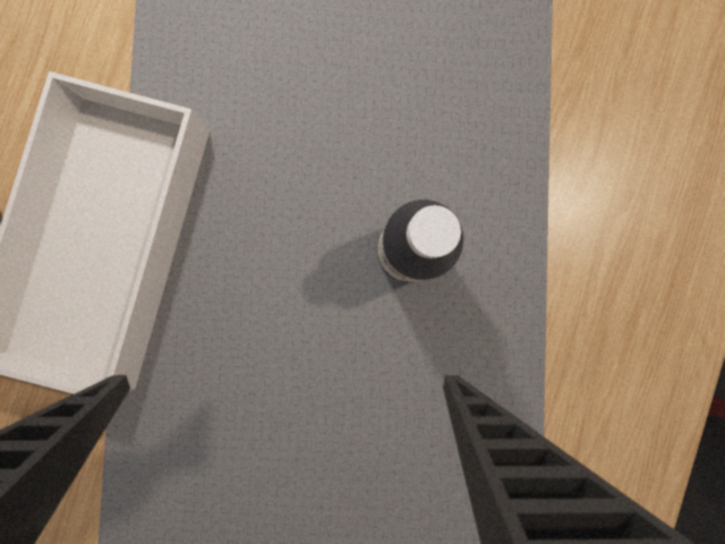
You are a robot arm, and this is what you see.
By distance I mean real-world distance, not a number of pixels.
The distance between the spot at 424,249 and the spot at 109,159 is 30.3 cm.
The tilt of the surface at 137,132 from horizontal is 0 degrees.
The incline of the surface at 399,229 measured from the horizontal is 58 degrees.
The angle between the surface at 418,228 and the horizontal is 0 degrees.
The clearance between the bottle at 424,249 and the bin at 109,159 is 17.6 cm.
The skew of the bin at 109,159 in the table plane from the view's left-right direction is 75 degrees.
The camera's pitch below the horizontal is 87 degrees.
